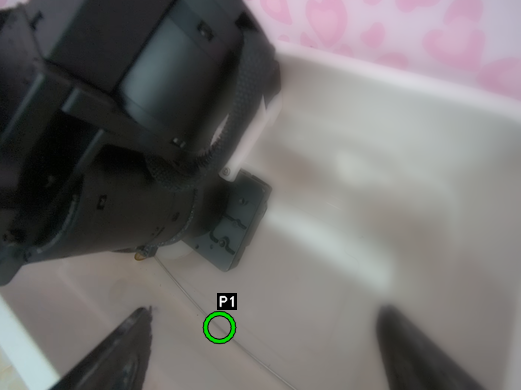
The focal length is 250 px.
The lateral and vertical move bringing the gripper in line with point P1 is 4.4 cm to the left and 16.5 cm down.
